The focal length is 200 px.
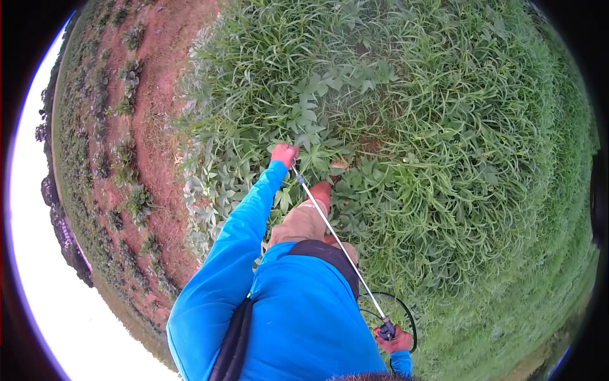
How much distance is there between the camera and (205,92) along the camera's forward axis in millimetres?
759

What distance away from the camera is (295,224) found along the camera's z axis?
614mm

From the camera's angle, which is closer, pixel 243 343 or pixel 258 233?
pixel 243 343

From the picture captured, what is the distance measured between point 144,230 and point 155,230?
0.34 metres

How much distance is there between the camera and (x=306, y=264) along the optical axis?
460 mm

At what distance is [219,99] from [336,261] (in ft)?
3.00

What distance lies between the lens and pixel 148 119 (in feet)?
4.16

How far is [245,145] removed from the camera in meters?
0.86

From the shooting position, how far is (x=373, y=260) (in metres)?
1.03

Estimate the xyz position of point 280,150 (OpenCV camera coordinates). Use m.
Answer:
(-0.081, -0.137, 0.539)

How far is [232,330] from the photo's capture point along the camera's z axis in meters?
0.17

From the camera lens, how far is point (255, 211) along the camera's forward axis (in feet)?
1.46

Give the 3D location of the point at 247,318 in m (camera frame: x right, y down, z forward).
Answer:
(-0.077, 0.151, 0.205)

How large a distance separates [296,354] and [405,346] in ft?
1.70

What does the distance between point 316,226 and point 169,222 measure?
6.315ft

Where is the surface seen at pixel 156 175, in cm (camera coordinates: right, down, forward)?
(-155.0, -23.6, 152.8)

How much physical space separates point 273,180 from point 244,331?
0.39 m

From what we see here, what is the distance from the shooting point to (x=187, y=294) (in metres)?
0.19

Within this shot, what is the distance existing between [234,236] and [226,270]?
125 mm
